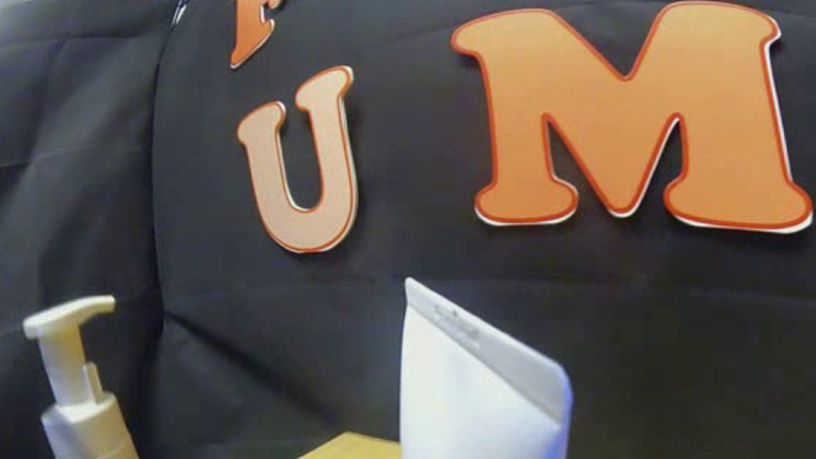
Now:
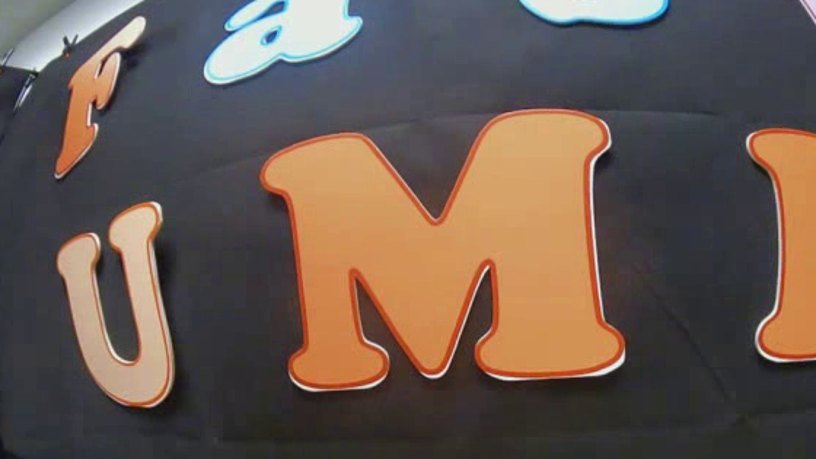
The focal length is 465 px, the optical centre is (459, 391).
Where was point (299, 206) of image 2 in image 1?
[491, 63]
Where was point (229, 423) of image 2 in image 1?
[406, 265]
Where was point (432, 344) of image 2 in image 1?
[622, 184]
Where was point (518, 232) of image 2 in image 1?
[704, 92]
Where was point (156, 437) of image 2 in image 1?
[325, 284]
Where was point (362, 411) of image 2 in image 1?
[544, 250]
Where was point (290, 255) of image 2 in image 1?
[484, 104]
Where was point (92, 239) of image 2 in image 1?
[277, 106]
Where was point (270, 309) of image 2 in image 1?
[457, 156]
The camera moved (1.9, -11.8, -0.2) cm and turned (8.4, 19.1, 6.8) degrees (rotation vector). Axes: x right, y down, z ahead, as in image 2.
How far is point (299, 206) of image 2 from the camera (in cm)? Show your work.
Same point in image 1: (491, 63)
Lens distortion: too large to triangulate
Estimated depth ~ 41.2 cm
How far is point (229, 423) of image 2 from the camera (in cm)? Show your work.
Same point in image 1: (406, 265)
Lens distortion: too large to triangulate
Estimated depth ~ 50.6 cm
